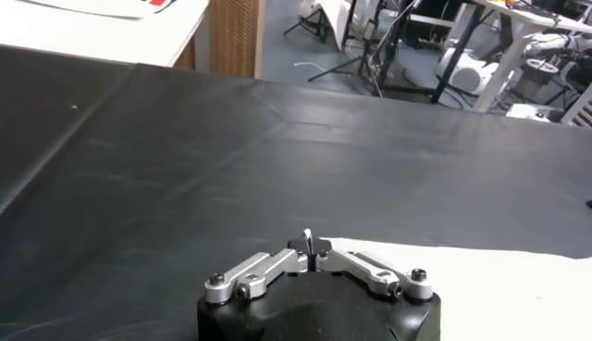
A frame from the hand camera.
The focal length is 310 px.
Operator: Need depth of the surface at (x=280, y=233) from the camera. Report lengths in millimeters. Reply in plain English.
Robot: From the lens, the surface at (x=280, y=233) is about 230 millimeters away.
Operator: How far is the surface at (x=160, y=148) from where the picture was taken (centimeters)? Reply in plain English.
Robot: From where the picture was taken, the surface at (x=160, y=148) is about 27.6 centimeters away.
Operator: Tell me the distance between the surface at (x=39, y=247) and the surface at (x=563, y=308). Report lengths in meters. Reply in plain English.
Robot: The distance from the surface at (x=39, y=247) to the surface at (x=563, y=308) is 0.362 meters.
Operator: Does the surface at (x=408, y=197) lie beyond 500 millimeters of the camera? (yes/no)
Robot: no
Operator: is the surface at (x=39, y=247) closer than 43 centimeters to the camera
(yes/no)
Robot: yes
